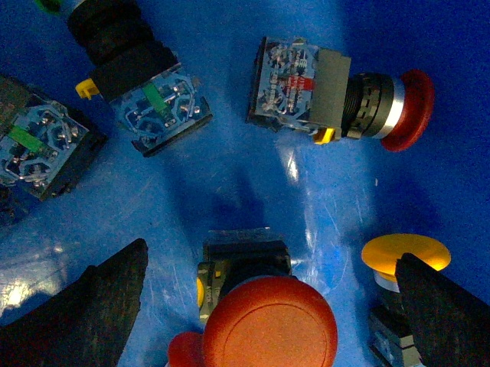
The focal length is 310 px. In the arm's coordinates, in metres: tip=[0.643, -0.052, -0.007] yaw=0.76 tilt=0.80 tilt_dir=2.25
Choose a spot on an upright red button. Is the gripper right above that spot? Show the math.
Upright red button: at (269, 325)
Where the gripper would land: (263, 254)
Offset right in the picture ~ -0.004 m
Offset up in the picture ~ -0.020 m
Picture right, in the arm's axes = (cos(yaw), sin(yaw)) = (cos(0.76), sin(0.76)) = (0.725, 0.689)
Picture up, in the arm's axes = (-sin(yaw), cos(yaw)) = (-0.689, 0.725)
Move = offset right * picture right + offset up * picture up = -0.004 * (0.725, 0.689) + (-0.020) * (-0.689, 0.725) = (0.011, -0.017) m
New position = tip + move = (0.643, -0.052) + (0.011, -0.017) = (0.654, -0.069) m
Distance to move = sqrt(0.011**2 + (-0.017)**2) = 0.02025 m
Lined up (within 0.02 m)? 0.02025 >= 0.02, so no
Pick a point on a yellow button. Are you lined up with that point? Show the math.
Yellow button: at (387, 248)
Where the gripper would land: (263, 254)
Offset right in the picture ~ 0.064 m
Offset up in the picture ~ 0.005 m
Picture right, in the arm's axes = (cos(yaw), sin(yaw)) = (cos(0.76), sin(0.76)) = (0.725, 0.689)
Picture up, in the arm's axes = (-sin(yaw), cos(yaw)) = (-0.689, 0.725)
Move = offset right * picture right + offset up * picture up = 0.064 * (0.725, 0.689) + 0.005 * (-0.689, 0.725) = (0.043, 0.048) m
New position = tip + move = (0.643, -0.052) + (0.043, 0.048) = (0.686, -0.004) m
Distance to move = sqrt(0.043**2 + 0.048**2) = 0.064 m
Lined up (within 0.02 m)? 0.064 >= 0.02, so no
